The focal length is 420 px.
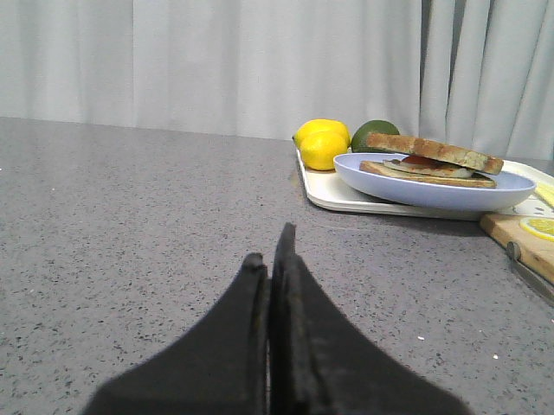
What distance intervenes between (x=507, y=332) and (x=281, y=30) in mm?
598

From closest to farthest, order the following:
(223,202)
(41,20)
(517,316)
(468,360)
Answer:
(468,360)
(517,316)
(223,202)
(41,20)

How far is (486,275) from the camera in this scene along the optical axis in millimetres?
355

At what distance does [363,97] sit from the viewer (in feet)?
2.560

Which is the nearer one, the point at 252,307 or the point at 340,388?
the point at 340,388

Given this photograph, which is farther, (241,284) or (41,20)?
(41,20)

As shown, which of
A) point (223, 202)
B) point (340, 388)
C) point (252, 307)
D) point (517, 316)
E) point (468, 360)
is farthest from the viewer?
point (223, 202)

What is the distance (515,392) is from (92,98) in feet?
2.447

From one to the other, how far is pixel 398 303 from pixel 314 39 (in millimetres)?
553

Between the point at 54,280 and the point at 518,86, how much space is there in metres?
0.811

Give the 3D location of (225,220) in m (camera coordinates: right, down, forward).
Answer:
(-0.051, 0.032, 0.414)

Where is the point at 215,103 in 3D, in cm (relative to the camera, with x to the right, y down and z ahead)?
(-11.3, -15.4, 76.8)

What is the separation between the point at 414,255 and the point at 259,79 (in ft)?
1.582

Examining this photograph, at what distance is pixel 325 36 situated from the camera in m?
0.739

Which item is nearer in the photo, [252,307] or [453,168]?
[252,307]

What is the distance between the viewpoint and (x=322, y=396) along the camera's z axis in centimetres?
6.0

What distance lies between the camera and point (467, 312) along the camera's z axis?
303 millimetres

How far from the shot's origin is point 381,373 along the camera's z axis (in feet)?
0.217

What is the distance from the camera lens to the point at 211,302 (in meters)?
0.289

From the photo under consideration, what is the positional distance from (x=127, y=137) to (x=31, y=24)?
24.5cm

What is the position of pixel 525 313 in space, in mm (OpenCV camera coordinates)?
(177, 90, 307)

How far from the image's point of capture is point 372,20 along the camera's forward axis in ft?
2.401

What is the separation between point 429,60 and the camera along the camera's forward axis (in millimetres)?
760
